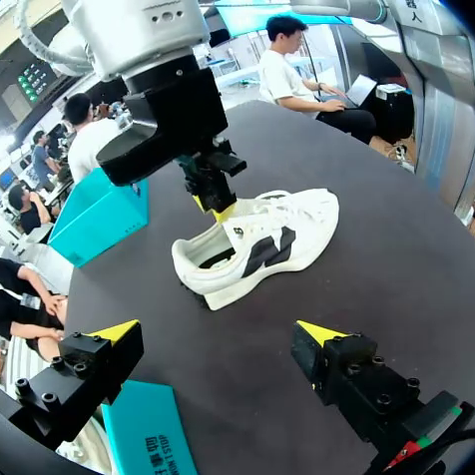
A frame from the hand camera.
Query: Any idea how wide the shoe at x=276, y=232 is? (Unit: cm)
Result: About 12.3 cm
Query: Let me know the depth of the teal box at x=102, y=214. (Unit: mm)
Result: About 481 mm
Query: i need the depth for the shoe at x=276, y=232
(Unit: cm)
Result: About 28.3 cm
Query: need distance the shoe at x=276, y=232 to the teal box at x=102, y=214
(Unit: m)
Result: About 0.432 m
